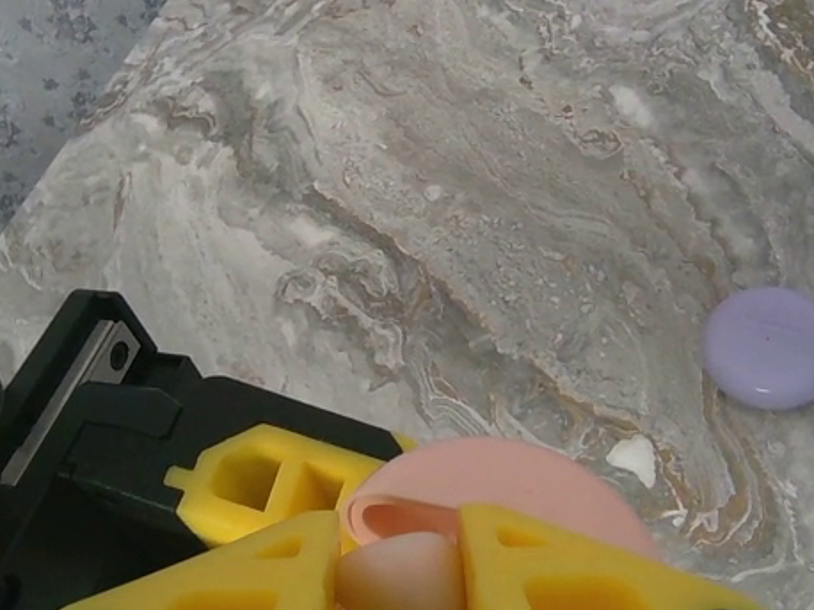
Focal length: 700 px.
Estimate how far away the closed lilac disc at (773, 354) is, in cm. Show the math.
Actual size: about 4.9 cm
Edges: (773, 287), (773, 409)
Size in pixels = 409 - 287 = 122 px
Distance = focal length * actual size / size in pixels = 700 * 4.9 / 122 = 28.1 cm
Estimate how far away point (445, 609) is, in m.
0.083
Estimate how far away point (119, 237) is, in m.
0.508
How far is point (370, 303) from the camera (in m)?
0.385
